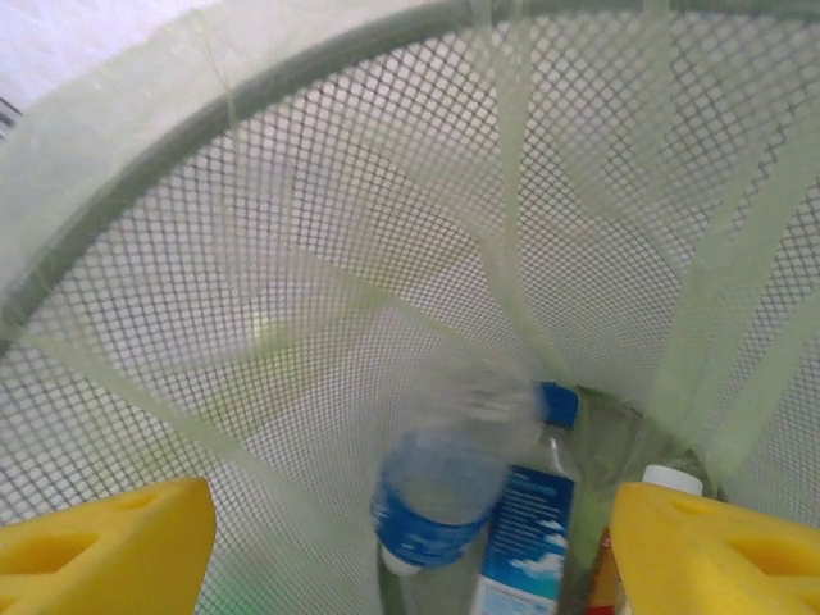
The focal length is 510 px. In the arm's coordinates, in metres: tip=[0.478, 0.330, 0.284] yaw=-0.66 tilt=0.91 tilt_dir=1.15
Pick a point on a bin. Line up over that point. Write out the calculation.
Bin: pixel (320, 256)
Spot straight below the gripper: (526, 537)
Error right in the image: about -0.045 m
Error up in the image: about 0.084 m
Image right, in the arm's axes = (cos(yaw), sin(yaw)) = (cos(-0.66), sin(-0.66)) = (0.790, -0.613)
Image up, in the arm's axes = (-sin(yaw), cos(yaw)) = (0.613, 0.790)
Move = error right * image right + error up * image up = -0.045 * (0.790, -0.613) + 0.084 * (0.613, 0.790) = (0.016, 0.094) m
Goal = tip + move = (0.478, 0.330) + (0.016, 0.094) = (0.494, 0.424) m
Distance to move = sqrt(0.016^2 + 0.094^2) = 0.095 m
Already lined up (within 0.02 m)? 0.095 >= 0.02, so no
